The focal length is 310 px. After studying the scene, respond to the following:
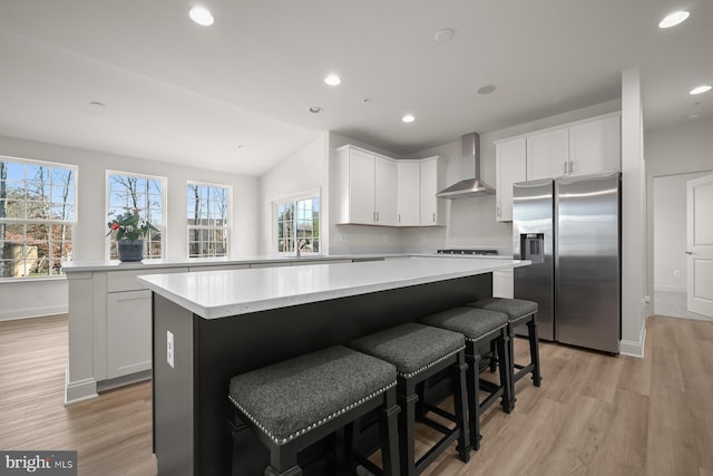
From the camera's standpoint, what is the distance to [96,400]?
6.84 feet

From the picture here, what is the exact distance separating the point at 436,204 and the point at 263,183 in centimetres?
365

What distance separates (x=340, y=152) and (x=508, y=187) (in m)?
2.32

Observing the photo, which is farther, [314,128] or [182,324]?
[314,128]

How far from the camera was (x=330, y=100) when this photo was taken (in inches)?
140

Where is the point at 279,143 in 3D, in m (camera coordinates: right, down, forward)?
(-1.28, -1.57, 5.07)

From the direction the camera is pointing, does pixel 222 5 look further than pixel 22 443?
Yes

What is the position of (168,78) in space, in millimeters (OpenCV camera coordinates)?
(-1885, -1600, 3068)

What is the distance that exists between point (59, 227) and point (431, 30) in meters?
5.74

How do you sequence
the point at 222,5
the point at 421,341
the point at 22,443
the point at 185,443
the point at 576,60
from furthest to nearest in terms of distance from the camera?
the point at 576,60
the point at 222,5
the point at 22,443
the point at 421,341
the point at 185,443

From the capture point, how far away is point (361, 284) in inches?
43.8

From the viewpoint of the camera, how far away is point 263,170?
20.2 feet

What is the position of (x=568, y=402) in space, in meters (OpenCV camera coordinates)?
(1.42, 1.10, 2.04)

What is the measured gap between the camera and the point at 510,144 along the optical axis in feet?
12.6

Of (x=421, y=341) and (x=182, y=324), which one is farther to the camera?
(x=421, y=341)

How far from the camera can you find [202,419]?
1.01 metres

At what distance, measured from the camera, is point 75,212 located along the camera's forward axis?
182 inches

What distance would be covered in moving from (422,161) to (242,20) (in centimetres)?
326

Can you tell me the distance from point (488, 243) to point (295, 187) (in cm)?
330

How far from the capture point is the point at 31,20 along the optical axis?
92.3 inches

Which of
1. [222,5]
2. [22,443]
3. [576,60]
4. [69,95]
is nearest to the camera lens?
[22,443]

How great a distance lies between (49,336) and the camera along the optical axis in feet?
11.5

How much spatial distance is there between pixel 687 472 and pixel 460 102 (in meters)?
3.41
